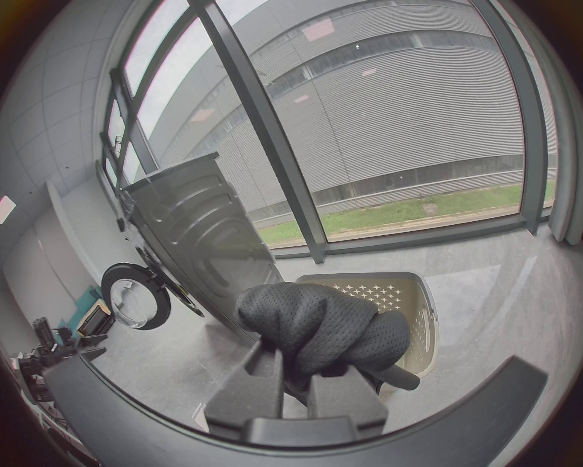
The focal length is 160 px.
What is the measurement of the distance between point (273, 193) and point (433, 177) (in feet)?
3.19

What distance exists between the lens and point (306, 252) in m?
1.15

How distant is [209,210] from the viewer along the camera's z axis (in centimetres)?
52.9

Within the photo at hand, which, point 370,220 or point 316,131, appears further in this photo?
point 370,220

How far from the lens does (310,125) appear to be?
0.73 m

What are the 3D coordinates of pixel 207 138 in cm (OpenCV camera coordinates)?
(-61.8, -69.5, 96.5)

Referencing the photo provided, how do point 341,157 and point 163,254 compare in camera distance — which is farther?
point 341,157

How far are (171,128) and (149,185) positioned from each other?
120.2cm

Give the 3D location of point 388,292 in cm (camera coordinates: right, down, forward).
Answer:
(27.4, 17.0, 38.7)

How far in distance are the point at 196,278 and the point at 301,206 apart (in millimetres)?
627

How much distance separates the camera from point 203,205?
1.680 ft

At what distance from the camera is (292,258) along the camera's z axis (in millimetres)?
1240

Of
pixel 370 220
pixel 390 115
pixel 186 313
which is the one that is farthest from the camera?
pixel 186 313

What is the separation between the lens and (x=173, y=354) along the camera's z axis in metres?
0.75

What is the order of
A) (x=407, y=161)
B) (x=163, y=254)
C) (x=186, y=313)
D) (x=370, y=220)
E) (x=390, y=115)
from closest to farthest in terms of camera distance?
(x=163, y=254)
(x=390, y=115)
(x=407, y=161)
(x=370, y=220)
(x=186, y=313)

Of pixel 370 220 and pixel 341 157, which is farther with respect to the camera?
pixel 370 220

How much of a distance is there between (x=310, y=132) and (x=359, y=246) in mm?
729

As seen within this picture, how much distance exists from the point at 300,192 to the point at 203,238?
0.56 m

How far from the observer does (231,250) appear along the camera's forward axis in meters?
0.59

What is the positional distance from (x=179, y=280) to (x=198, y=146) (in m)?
1.11

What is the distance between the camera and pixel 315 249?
1.00 m

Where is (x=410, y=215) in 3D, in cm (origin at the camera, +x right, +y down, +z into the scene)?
(70.7, -10.4, 79.6)

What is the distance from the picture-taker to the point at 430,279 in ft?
1.92
